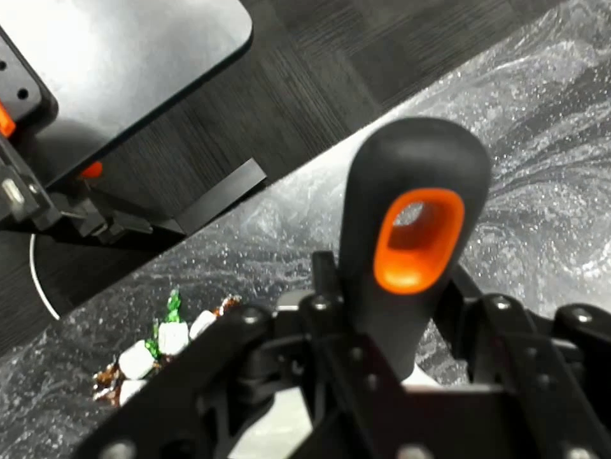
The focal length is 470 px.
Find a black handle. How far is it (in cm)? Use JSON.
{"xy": [419, 149], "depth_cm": 11.3}
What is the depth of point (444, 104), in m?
0.37
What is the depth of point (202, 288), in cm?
34.7
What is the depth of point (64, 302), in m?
1.37
